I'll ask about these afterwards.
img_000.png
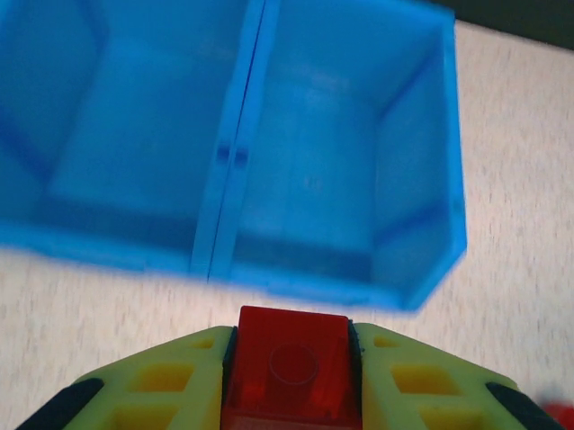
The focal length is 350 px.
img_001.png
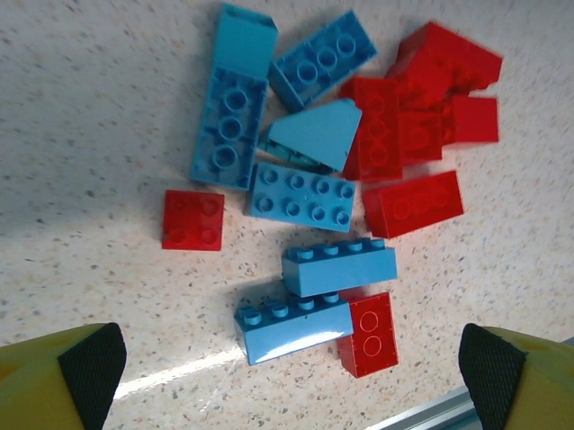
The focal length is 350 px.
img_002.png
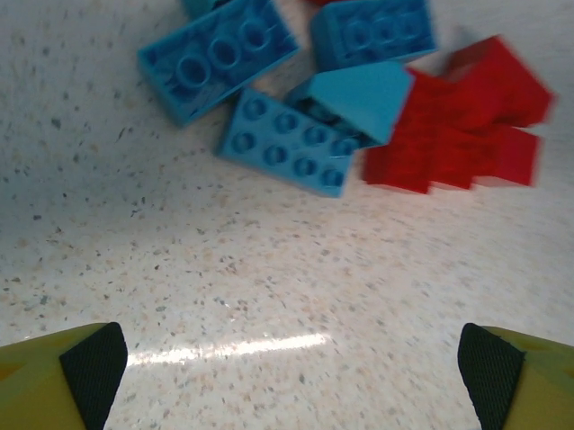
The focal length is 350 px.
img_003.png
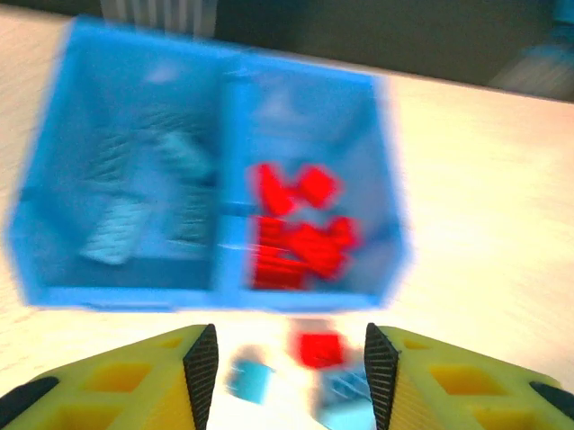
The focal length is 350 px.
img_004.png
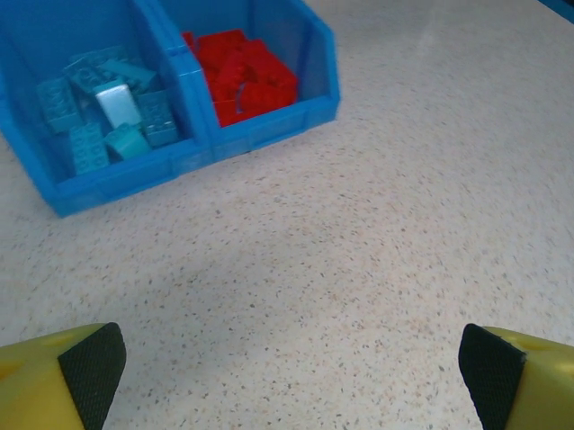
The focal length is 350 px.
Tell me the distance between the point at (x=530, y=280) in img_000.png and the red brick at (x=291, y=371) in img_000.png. About 381 mm.
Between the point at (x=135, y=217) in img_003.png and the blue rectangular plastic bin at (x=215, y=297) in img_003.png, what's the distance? About 124 mm.
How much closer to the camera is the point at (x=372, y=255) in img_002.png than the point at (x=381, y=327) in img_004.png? 109 mm.
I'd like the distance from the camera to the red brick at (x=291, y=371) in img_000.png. About 68 mm.
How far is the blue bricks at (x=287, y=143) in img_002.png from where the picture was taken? About 164 mm.
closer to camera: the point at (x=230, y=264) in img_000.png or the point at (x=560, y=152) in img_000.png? The point at (x=230, y=264) in img_000.png.
